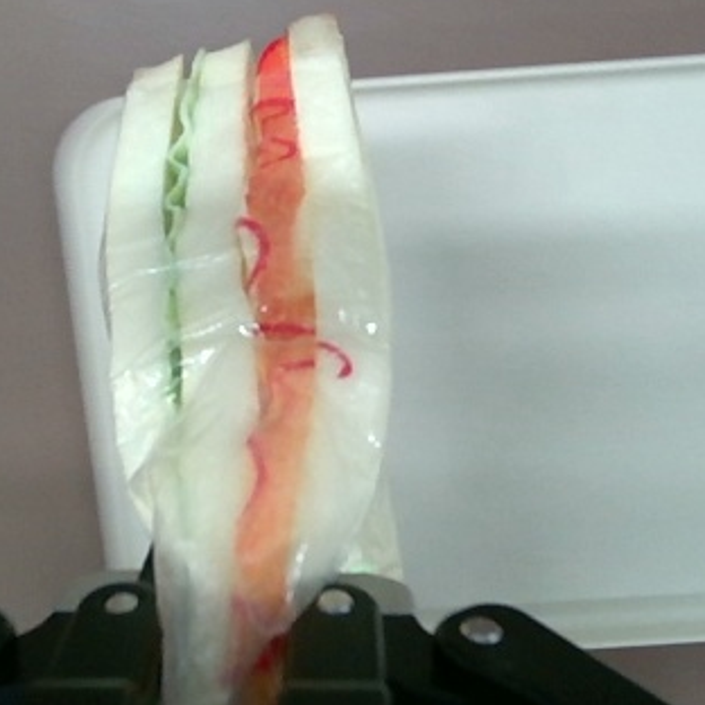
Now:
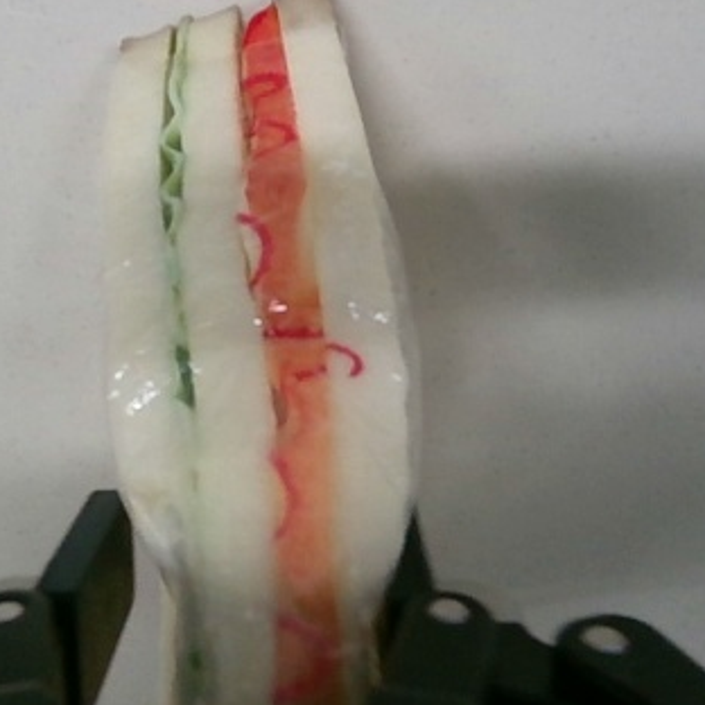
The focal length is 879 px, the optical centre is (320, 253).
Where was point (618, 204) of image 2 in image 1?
out of view
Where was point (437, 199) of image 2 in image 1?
[621, 331]
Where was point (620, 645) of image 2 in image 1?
on the gripper
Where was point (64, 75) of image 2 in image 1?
[436, 260]
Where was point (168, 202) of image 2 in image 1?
moved
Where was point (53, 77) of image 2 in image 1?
[430, 260]
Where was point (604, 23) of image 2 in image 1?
out of view
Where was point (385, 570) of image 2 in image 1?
on the gripper
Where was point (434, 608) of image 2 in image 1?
on the gripper
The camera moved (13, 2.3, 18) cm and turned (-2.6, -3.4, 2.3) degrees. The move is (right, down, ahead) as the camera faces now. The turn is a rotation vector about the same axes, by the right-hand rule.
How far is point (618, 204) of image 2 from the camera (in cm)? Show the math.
Same point in image 1: out of view, so can't triangulate
Estimated depth ≈ 19.5 cm
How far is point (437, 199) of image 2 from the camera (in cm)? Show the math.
Same point in image 1: (621, 331)
Lens distortion: small
With the camera's turn undone = (621, 331) rotated by (2.6, 3.4, -2.3) degrees = (682, 279)
Disparity in x = 682 - 437 = 245 px
Pixels from centre = 682 - 320 = 362 px
Depth = (focal length * move right - pixels from centre * move ahead) / disparity = (879 * 13 - 362 * 18) / 245 = (11427 - 6516) / 245 = 4911 / 245 = 20.0 cm
